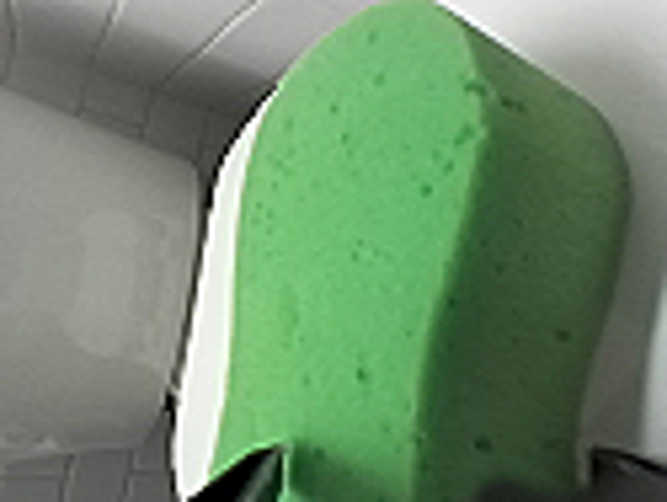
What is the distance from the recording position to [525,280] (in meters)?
0.104

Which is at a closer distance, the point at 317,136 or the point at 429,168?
the point at 429,168

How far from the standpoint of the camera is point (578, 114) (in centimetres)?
11.8

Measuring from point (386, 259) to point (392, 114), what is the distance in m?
0.036

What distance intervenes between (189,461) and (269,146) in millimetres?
265

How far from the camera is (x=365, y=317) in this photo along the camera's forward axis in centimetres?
11.0

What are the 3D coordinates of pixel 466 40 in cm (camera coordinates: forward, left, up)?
(10.2, -2.9, 4.6)

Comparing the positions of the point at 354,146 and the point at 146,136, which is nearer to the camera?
the point at 354,146

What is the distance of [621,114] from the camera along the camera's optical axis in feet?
0.427

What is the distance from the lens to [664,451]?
0.106 m

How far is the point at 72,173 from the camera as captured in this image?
0.466 meters

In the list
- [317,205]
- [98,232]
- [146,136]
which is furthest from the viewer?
[146,136]

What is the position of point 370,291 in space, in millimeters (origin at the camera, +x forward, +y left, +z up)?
(110, -9, -9)

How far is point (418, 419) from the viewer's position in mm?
93

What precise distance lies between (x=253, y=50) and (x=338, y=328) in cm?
40.4

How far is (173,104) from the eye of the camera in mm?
659

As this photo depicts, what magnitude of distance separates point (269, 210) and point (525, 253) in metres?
0.086

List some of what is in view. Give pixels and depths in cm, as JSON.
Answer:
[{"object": "sponge", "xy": [424, 269], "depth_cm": 9.8}]
